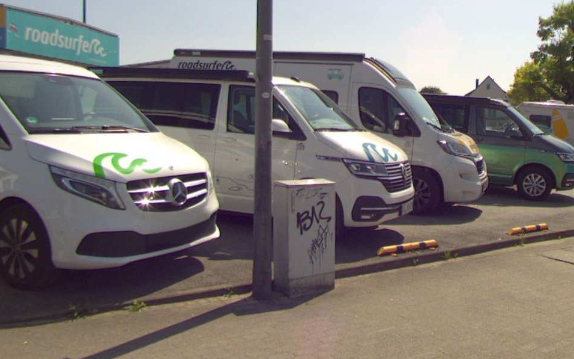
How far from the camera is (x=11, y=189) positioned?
502cm

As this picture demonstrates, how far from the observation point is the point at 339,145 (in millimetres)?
6860

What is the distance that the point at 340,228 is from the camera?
22.9ft

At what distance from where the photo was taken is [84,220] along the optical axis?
4822mm

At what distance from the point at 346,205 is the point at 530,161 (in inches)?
255

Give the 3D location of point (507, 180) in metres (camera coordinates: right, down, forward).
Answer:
(4.52, 0.02, 11.94)

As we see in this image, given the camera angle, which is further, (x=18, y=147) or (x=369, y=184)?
(x=369, y=184)

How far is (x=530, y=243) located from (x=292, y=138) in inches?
144

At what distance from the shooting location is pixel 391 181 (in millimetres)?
6938

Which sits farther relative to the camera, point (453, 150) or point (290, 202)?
point (453, 150)

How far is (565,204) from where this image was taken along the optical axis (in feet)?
36.6

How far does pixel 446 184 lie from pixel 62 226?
6123 millimetres

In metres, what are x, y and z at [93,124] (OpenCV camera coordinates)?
(-1.73, -0.48, 5.49)

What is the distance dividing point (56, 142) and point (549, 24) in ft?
179

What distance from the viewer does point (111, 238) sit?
4.85m

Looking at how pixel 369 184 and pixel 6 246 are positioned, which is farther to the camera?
pixel 369 184

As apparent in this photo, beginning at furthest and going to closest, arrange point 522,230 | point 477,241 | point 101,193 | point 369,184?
point 522,230 > point 477,241 > point 369,184 > point 101,193

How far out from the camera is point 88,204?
485 centimetres

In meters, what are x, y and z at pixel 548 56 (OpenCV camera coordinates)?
(23.09, -10.40, 50.54)

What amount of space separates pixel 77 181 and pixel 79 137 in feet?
1.79

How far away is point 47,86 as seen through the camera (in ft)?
19.9

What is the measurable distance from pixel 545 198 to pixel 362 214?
21.4 ft

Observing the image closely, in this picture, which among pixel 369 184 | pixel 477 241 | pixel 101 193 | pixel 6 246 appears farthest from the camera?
pixel 477 241
